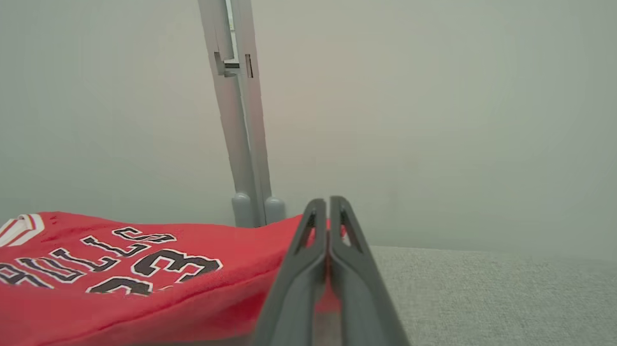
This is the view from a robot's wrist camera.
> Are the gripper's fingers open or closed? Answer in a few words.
Closed, or very nearly so
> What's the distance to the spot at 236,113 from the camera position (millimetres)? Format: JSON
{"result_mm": 558}
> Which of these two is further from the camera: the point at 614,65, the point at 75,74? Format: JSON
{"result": "point at 75,74"}
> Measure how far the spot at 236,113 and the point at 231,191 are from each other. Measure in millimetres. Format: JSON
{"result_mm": 169}
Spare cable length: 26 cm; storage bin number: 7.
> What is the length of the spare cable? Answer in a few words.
26 cm
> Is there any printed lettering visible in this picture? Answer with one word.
Yes
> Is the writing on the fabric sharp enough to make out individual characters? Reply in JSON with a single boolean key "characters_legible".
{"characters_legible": true}
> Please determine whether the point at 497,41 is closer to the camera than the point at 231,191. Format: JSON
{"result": true}
